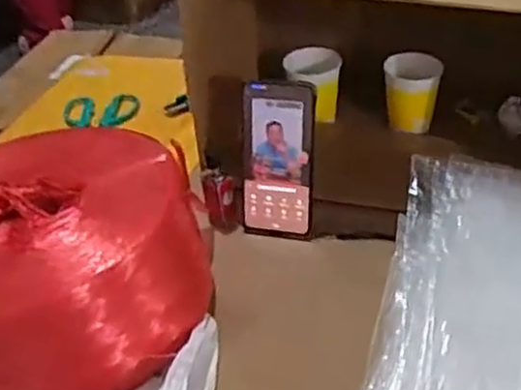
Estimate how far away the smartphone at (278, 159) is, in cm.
69.3
